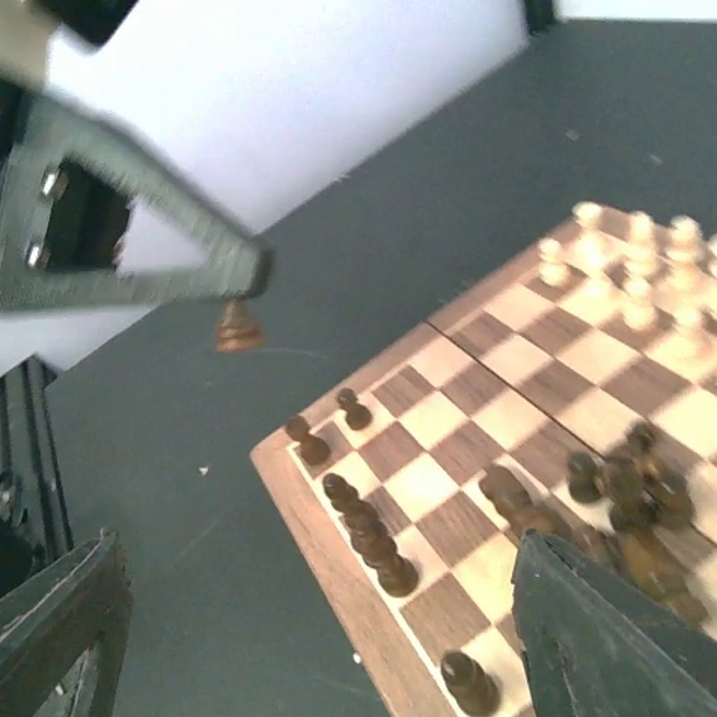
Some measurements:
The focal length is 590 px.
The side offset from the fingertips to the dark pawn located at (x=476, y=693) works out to 6 cm right.
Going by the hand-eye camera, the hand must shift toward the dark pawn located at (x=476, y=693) down.
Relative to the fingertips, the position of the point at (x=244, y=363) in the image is higher.
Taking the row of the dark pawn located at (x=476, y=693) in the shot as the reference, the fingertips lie above it.
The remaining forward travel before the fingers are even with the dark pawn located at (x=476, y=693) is 7 cm.
